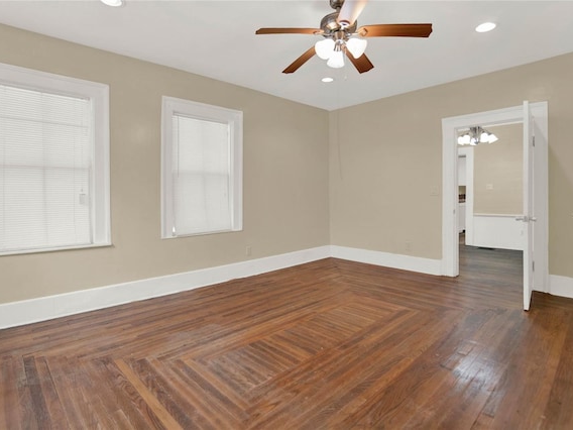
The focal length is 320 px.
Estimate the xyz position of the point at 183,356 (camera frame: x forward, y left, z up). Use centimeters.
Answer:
(241, 78, -107)

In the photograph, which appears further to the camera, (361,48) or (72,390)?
(361,48)

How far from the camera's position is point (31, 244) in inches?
122

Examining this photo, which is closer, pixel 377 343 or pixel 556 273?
pixel 377 343

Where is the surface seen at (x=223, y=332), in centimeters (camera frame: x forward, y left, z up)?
(283, 56, -104)

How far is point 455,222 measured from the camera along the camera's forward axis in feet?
15.2

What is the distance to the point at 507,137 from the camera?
6.58m

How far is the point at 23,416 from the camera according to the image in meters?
1.76

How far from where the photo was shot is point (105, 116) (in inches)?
136

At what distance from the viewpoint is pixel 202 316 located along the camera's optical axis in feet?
10.5

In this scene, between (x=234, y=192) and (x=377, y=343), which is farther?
(x=234, y=192)

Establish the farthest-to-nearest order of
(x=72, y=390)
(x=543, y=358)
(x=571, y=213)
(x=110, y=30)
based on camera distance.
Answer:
1. (x=571, y=213)
2. (x=110, y=30)
3. (x=543, y=358)
4. (x=72, y=390)

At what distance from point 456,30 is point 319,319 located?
10.1 ft

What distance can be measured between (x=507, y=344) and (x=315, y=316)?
5.29ft

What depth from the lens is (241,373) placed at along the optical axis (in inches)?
85.8

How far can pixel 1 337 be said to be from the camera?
8.96 ft

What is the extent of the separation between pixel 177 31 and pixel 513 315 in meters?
4.31

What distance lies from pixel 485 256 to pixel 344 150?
334 cm

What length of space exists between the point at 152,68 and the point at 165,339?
307 centimetres

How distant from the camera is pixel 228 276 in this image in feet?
14.9

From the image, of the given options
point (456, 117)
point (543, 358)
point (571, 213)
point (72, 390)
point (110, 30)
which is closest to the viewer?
point (72, 390)

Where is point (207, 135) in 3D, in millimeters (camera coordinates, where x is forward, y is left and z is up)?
(4395, 1092, 1090)

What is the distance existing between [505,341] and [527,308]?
0.89 meters
